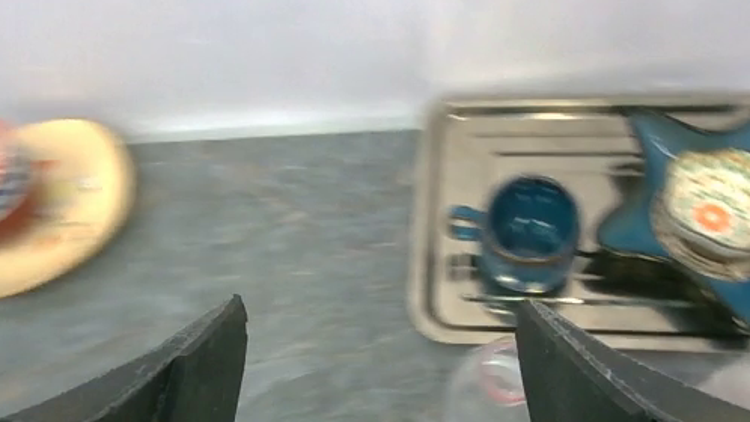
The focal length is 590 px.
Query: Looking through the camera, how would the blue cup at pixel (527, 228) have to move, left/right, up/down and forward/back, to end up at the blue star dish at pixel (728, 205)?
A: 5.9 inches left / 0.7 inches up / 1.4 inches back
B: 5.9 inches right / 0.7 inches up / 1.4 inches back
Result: B
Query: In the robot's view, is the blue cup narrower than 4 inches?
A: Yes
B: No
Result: A
